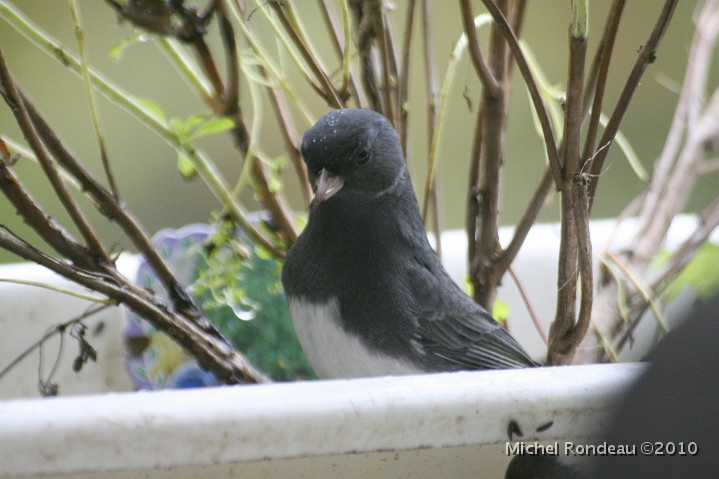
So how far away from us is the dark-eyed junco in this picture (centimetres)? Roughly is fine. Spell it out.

forty centimetres

